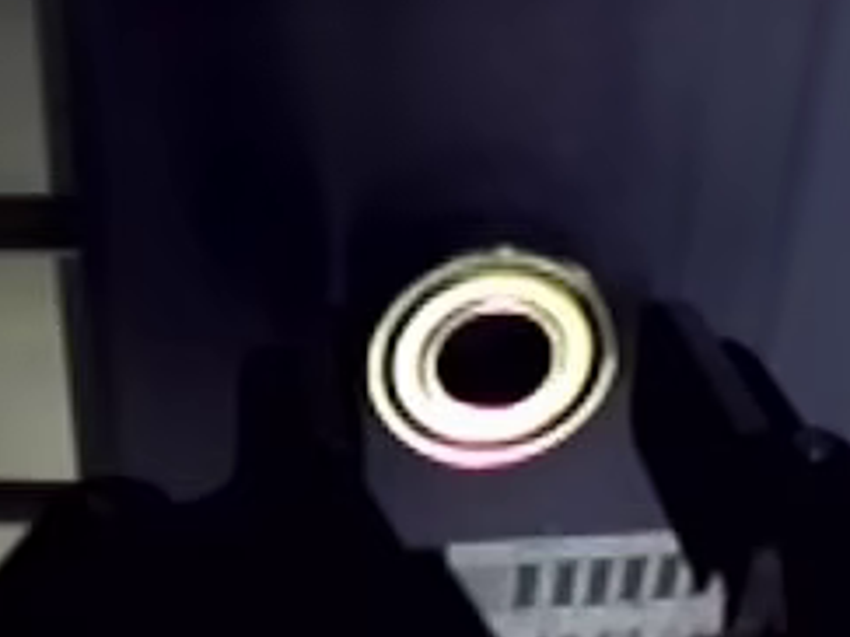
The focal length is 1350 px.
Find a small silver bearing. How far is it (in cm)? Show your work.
Position in the image: (494, 358)
Edges: (378, 416), (603, 303)
Apparent size = √((603 - 378)² + (416 - 303)²) = 252 px
Real size ≈ 3.4 cm
Distance from the camera = focal length × real size / apparent size = 1350 × 3.4 / 252 = 18.2 cm
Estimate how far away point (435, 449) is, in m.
0.182
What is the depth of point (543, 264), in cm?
17.2
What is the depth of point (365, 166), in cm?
17.6
